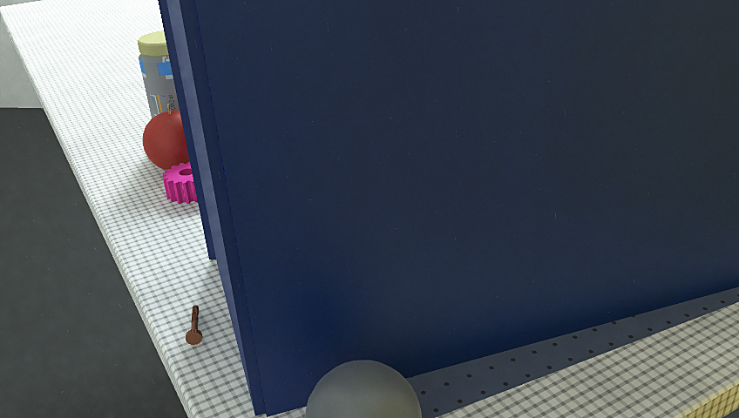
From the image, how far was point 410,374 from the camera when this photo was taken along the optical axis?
0.473 metres

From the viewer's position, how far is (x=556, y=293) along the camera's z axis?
1.579ft

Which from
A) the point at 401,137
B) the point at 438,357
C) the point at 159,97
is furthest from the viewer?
the point at 159,97

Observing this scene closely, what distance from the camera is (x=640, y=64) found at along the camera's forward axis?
0.415 m

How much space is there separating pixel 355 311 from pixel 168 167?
39.5 centimetres

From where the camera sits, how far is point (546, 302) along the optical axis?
1.583 feet

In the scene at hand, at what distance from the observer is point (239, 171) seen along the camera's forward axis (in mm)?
365

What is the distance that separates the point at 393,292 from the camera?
43.5cm

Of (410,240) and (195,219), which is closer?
(410,240)

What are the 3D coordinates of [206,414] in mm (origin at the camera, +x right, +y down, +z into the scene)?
(-106, 134, 455)

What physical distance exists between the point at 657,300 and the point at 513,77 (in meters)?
0.232

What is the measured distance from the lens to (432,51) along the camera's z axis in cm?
36.8

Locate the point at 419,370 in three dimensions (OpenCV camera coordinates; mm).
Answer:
(34, 110, 474)

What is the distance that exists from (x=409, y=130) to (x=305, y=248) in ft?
0.294

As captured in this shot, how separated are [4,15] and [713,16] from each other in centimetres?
147.6

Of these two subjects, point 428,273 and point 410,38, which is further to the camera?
point 428,273

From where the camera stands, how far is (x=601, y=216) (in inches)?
18.16

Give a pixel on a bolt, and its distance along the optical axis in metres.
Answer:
(194, 333), 0.510 metres
